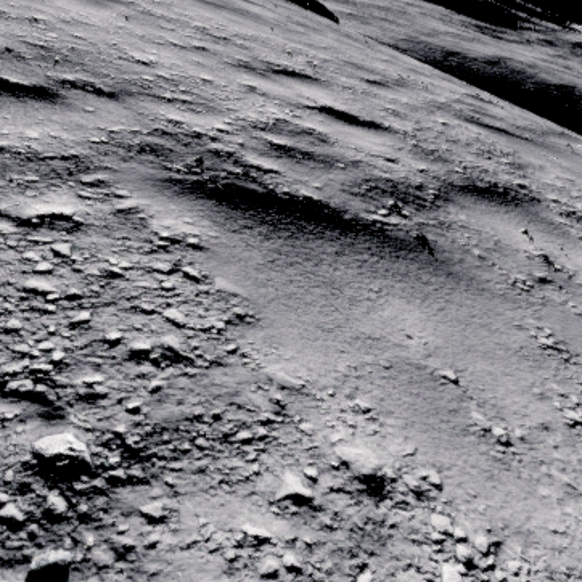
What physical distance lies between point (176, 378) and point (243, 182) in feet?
3.93

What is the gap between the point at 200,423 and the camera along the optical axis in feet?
3.65

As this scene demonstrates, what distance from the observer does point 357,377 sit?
1.40m

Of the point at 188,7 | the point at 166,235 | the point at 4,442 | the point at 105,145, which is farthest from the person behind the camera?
the point at 188,7

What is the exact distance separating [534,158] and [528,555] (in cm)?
431

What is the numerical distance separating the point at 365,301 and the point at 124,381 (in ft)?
2.84

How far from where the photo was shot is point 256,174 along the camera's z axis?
90.4 inches

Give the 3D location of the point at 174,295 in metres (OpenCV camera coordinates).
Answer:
(-0.33, 0.01, 1.42)

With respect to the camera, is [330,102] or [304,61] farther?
[304,61]

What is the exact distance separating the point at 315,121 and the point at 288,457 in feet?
8.88

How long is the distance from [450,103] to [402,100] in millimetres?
1115

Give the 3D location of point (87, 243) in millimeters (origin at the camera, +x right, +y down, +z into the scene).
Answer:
(-599, -144, 1477)

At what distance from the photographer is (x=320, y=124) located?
11.0ft

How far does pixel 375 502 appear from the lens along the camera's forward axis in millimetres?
1108

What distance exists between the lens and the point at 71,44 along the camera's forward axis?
10.0 feet

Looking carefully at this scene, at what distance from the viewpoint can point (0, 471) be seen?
89cm

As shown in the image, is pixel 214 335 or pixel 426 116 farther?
pixel 426 116

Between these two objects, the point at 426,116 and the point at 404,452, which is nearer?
the point at 404,452

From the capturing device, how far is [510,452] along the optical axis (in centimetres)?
137

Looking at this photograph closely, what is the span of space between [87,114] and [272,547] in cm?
200

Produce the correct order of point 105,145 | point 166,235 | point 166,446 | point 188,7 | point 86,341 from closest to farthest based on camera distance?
point 166,446 → point 86,341 → point 166,235 → point 105,145 → point 188,7

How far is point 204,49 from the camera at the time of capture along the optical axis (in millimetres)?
4170

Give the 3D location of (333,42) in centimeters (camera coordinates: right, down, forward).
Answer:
(61, -360, 717)
